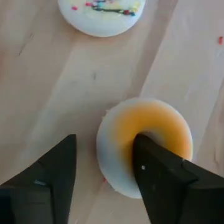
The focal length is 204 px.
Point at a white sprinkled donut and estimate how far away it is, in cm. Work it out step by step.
Pixel: (102, 12)
Edge pixels: (64, 18), (138, 18)
Size in pixels = 138 - 64 = 74 px
True size ≈ 3.8 cm
Depth = focal length * true size / size in pixels = 204 * 3.8 / 74 = 10.5 cm
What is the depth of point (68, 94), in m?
0.107
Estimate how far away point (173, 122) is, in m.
0.089
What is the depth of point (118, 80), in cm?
11.0
